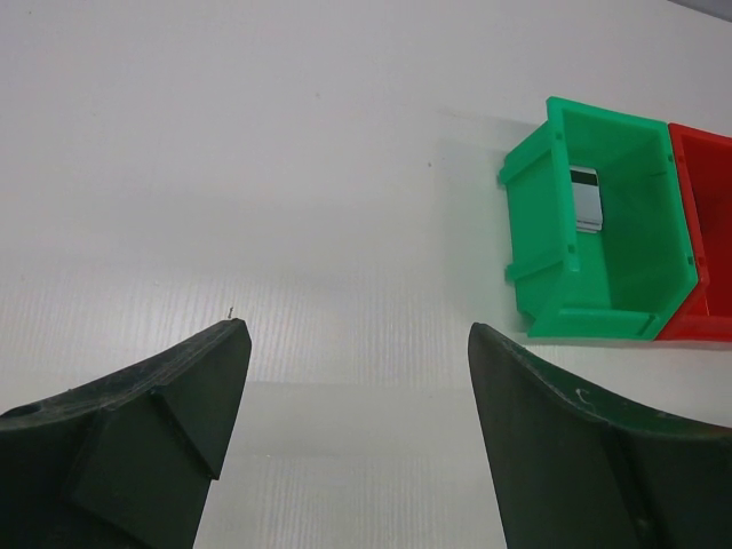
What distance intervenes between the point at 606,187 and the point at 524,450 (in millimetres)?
391

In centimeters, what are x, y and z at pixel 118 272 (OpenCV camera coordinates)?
(-16.7, -0.4, 29.4)

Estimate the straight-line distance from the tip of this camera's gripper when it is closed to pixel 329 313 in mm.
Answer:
181

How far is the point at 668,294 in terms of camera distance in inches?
13.58

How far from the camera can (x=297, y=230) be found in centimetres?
33.7

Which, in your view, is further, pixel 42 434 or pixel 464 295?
pixel 464 295

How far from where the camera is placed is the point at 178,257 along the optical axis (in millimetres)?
308

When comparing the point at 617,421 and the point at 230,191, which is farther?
the point at 230,191

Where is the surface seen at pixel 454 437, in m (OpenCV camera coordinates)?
(0.062, 0.118, 0.333)

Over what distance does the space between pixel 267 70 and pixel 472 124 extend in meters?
0.186

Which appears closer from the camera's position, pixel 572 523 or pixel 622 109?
pixel 572 523

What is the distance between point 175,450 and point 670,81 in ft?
2.044

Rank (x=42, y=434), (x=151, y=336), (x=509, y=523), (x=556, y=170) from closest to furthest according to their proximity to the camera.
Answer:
1. (x=42, y=434)
2. (x=509, y=523)
3. (x=151, y=336)
4. (x=556, y=170)

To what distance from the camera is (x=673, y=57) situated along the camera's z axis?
1.707 ft

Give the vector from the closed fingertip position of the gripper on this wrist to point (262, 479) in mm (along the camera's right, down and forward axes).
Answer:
(-66, 114, 139)

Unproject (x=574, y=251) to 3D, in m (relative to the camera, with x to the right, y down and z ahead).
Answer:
(0.140, -0.019, 0.305)

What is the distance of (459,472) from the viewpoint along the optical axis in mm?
327

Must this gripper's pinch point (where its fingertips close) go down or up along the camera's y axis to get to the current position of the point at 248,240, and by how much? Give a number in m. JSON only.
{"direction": "up", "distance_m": 0.044}

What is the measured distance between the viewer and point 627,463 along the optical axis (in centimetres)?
5.5

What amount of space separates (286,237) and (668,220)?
29.8cm

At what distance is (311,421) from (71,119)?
26.9 cm

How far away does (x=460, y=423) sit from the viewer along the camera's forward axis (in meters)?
0.336

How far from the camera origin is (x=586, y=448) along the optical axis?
2.57 inches

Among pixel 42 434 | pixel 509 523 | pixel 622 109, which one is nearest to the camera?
pixel 42 434

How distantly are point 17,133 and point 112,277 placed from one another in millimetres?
118

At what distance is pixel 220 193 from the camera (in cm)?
32.7

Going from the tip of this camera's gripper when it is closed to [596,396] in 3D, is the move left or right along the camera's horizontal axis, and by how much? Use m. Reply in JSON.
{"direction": "right", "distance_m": 0.047}
